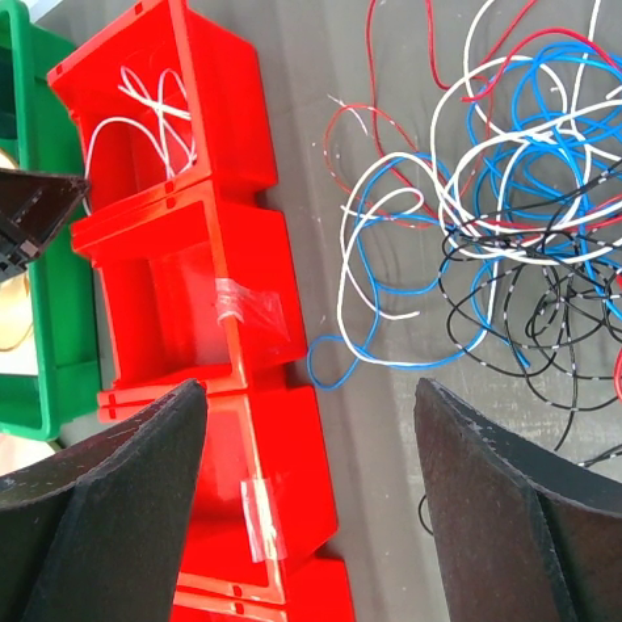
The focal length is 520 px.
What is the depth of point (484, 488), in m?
0.088
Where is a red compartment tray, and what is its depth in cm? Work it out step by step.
Pixel: (263, 512)
Endpoints: (250, 598), (285, 389)
Apparent span = sqrt((285 - 250)^2 + (598 - 389)^2) = 212 px
Actual span: about 12.2 cm
Distance from the camera = focal length * actual span / apparent span = 520 * 12.2 / 212 = 29.9 cm
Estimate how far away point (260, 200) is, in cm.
36.7
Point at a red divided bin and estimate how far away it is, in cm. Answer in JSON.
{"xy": [193, 263], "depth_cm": 40.6}
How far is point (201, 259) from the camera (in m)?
0.401
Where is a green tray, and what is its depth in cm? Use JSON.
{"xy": [17, 406], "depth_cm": 54.0}
